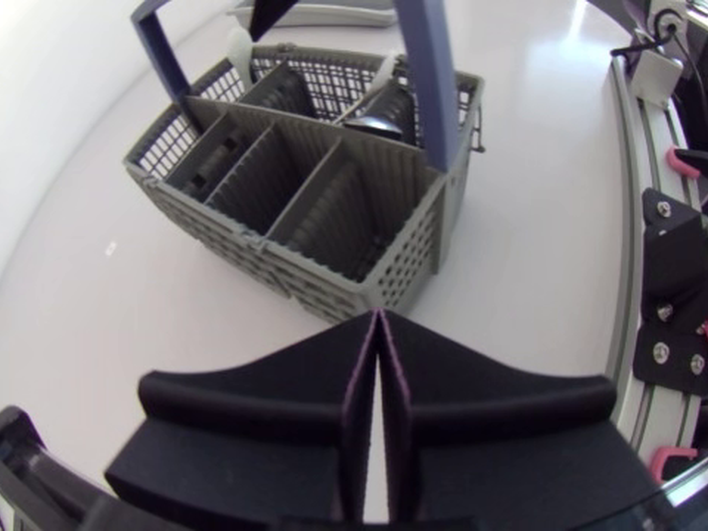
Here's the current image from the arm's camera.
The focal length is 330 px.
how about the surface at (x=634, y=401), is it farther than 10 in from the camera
no
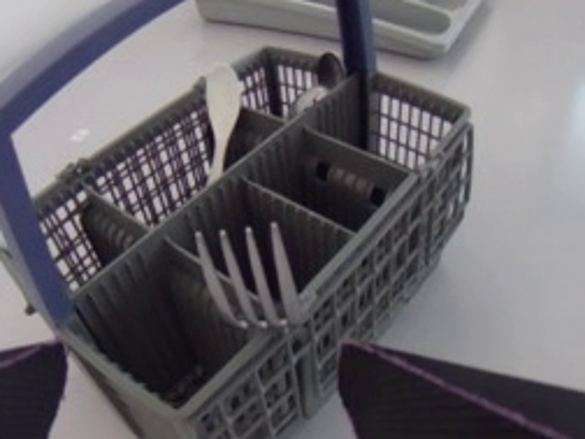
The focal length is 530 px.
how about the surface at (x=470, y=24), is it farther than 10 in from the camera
yes
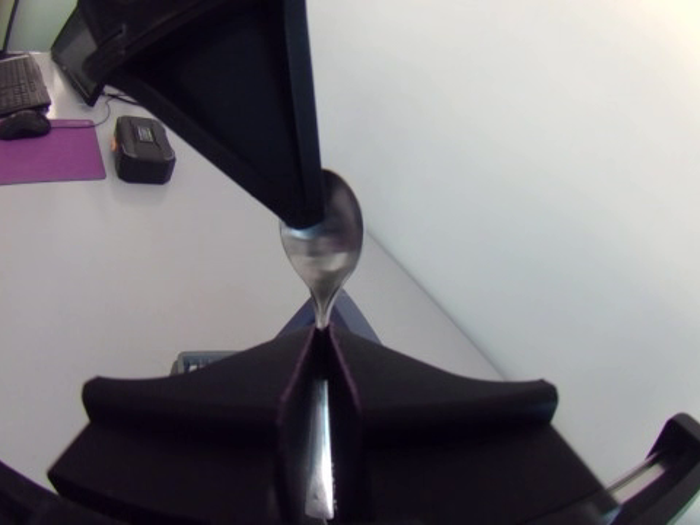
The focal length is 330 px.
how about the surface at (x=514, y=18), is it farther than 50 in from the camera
no
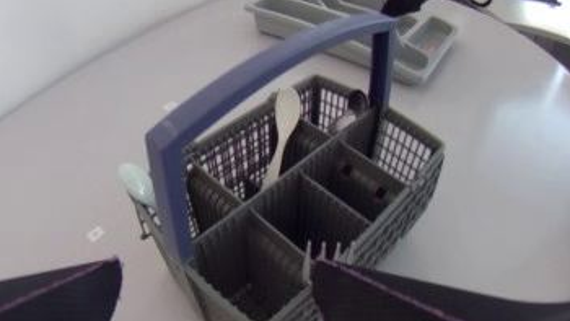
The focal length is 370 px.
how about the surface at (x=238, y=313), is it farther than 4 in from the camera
yes
